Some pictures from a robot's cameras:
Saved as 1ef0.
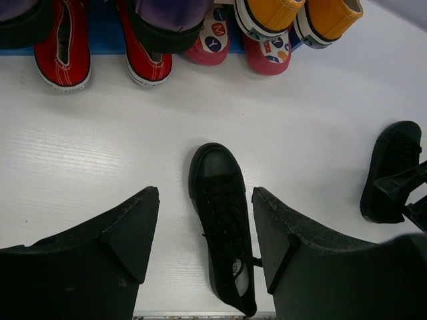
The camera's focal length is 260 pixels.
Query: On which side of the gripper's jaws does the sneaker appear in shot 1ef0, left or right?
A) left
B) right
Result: A
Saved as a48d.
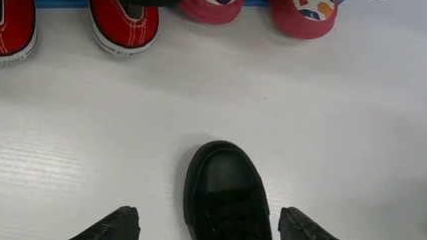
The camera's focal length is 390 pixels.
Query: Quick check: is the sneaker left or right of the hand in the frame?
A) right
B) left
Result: B
